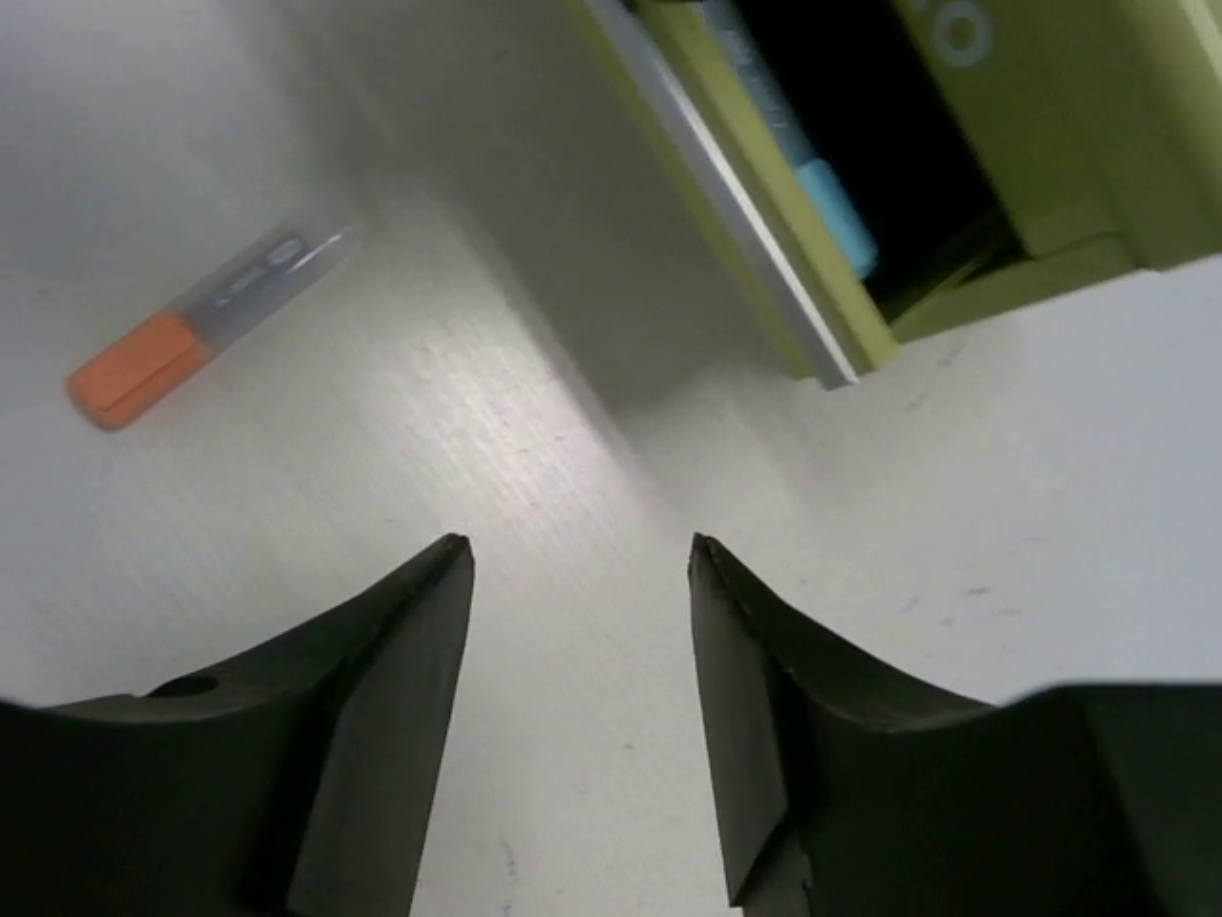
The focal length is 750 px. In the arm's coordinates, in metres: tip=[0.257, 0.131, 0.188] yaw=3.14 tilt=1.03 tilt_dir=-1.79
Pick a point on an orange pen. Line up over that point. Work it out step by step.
Orange pen: at (163, 352)
Going straight down, the gripper lands at: (458, 548)
Error right in the picture ~ -0.111 m
Error up in the picture ~ 0.070 m
Picture right, in the arm's axes = (cos(yaw), sin(yaw)) = (cos(3.14), sin(3.14)) = (-1.000, 0.002)
Picture up, in the arm's axes = (-sin(yaw), cos(yaw)) = (-0.002, -1.000)
Move = error right * picture right + error up * picture up = -0.111 * (-1.000, 0.002) + 0.070 * (-0.002, -1.000) = (0.111, -0.070) m
Goal = tip + move = (0.257, 0.131) + (0.111, -0.070) = (0.368, 0.061) m
Distance to move = sqrt(0.111**2 + (-0.070)**2) = 0.131 m
Lined up before moving (within 0.02 m)? 0.131 >= 0.02, so no
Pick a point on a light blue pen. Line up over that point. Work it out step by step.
Light blue pen: at (842, 209)
Going straight down, the gripper lands at: (458, 548)
Error right in the picture ~ 0.114 m
Error up in the picture ~ 0.119 m
Picture right, in the arm's axes = (cos(yaw), sin(yaw)) = (cos(3.14), sin(3.14)) = (-1.000, 0.002)
Picture up, in the arm's axes = (-sin(yaw), cos(yaw)) = (-0.002, -1.000)
Move = error right * picture right + error up * picture up = 0.114 * (-1.000, 0.002) + 0.119 * (-0.002, -1.000) = (-0.114, -0.119) m
Goal = tip + move = (0.257, 0.131) + (-0.114, -0.119) = (0.143, 0.012) m
Distance to move = sqrt((-0.114)**2 + (-0.119)**2) = 0.165 m
Lined up before moving (within 0.02 m)? 0.165 >= 0.02, so no
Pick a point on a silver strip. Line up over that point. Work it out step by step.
Silver strip: at (625, 33)
Going straight down, the gripper lands at: (458, 548)
Error right in the picture ~ 0.021 m
Error up in the picture ~ 0.140 m
Picture right, in the arm's axes = (cos(yaw), sin(yaw)) = (cos(3.14), sin(3.14)) = (-1.000, 0.002)
Picture up, in the arm's axes = (-sin(yaw), cos(yaw)) = (-0.002, -1.000)
Move = error right * picture right + error up * picture up = 0.021 * (-1.000, 0.002) + 0.140 * (-0.002, -1.000) = (-0.021, -0.140) m
Goal = tip + move = (0.257, 0.131) + (-0.021, -0.140) = (0.236, -0.009) m
Distance to move = sqrt((-0.021)**2 + (-0.140)**2) = 0.142 m
Lined up before moving (within 0.02 m)? 0.142 >= 0.02, so no
